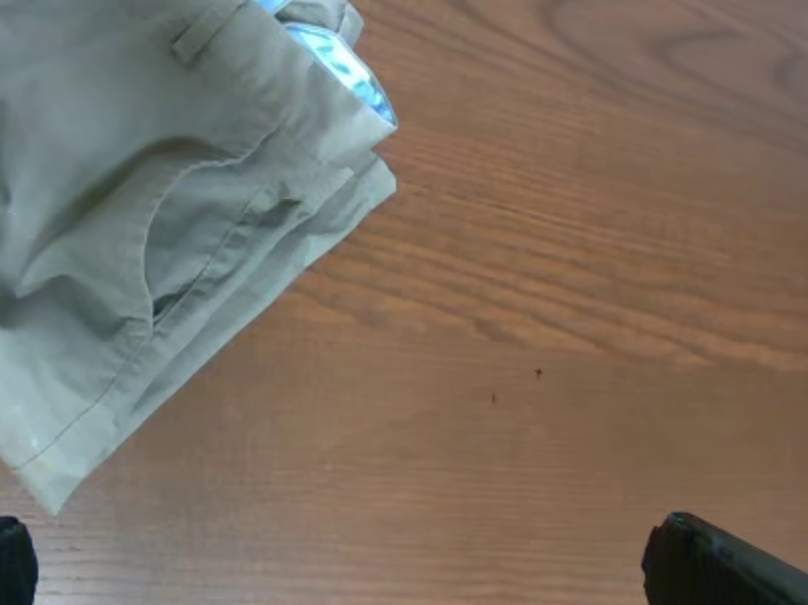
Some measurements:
Prompt: If the end effector wanted to touch the grey shorts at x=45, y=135, how should it shift along each of its own axes? Answer in a sentence.
Response: Head 0.132 meters to the left, 0.018 meters up and 0.224 meters forward.

